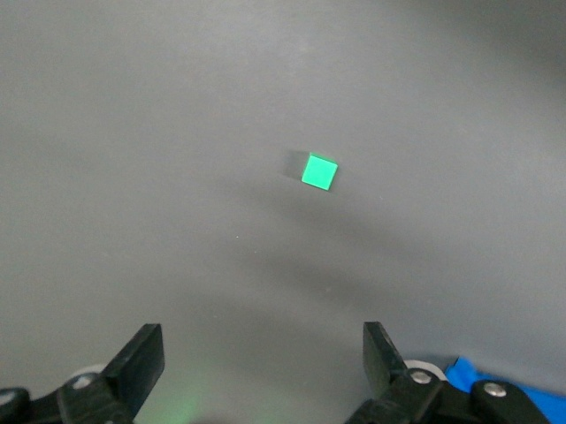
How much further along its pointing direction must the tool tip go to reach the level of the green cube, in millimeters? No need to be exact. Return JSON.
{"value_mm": 287}
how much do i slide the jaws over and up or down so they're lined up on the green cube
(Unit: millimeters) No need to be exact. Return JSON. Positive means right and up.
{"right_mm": 56, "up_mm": 99}
